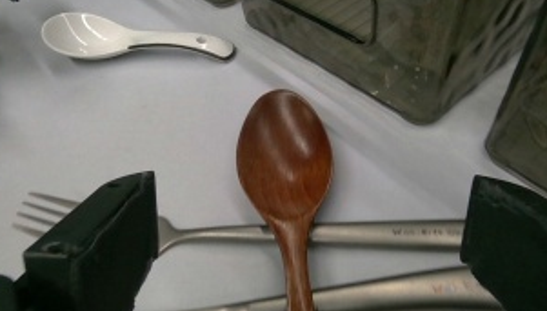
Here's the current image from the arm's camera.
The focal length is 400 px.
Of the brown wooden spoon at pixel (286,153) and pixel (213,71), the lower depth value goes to the brown wooden spoon at pixel (286,153).
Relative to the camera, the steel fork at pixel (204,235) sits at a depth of 16.6cm.
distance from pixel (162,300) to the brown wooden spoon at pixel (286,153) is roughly 7.7cm
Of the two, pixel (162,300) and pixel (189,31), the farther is pixel (189,31).
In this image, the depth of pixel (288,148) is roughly 16.6cm.
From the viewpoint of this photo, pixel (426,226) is 15.3cm away.
